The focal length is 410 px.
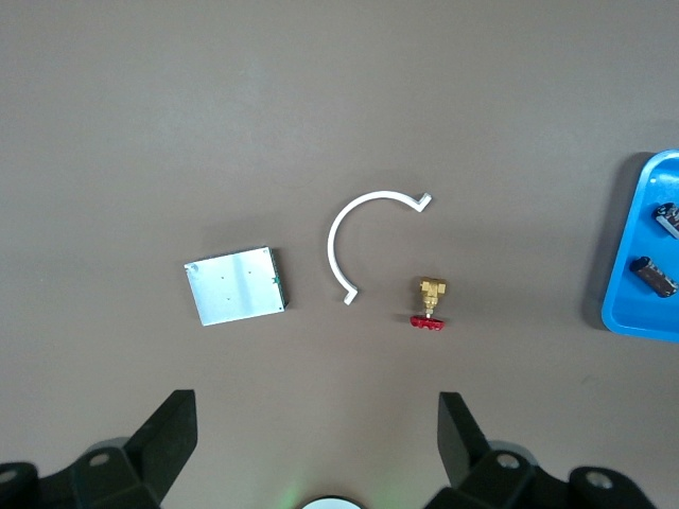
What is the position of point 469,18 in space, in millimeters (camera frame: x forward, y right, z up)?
(547, 170, 323)

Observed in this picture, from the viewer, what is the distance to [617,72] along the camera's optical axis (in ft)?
1.808

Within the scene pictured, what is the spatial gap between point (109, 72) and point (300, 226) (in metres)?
0.349

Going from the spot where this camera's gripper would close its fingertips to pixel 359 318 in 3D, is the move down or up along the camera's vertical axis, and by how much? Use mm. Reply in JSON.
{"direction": "down", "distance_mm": 31}

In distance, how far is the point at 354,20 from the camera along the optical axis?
554 mm

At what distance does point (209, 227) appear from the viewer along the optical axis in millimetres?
624

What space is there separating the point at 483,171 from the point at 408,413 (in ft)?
1.310

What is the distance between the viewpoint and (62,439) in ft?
2.350

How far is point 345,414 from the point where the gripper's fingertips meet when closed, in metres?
0.551

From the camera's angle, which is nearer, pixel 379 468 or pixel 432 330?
pixel 432 330

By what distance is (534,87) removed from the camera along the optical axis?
0.560 metres

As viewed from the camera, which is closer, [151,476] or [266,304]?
[151,476]

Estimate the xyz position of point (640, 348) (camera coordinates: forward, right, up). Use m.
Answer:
(0.631, 0.461, -0.139)

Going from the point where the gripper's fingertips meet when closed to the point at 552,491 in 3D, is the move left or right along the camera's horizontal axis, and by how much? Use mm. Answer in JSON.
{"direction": "right", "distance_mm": 61}

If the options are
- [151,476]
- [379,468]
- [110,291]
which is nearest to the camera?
[151,476]

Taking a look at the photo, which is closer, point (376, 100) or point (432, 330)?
point (376, 100)

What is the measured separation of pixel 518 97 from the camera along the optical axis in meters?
0.564

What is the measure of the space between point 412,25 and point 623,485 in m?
0.588

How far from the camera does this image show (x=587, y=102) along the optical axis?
0.561 metres

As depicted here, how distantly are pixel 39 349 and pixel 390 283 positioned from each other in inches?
23.37

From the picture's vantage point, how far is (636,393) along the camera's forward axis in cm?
64.7

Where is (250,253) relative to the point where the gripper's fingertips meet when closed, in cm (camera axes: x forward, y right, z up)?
(42.8, -12.2, 6.9)

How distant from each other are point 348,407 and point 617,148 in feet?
1.834

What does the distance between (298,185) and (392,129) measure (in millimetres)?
155

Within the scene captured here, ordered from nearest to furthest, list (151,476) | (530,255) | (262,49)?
(151,476)
(262,49)
(530,255)

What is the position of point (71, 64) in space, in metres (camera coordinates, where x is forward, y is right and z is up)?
(0.583, -0.388, 0.279)

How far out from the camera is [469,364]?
0.650 meters
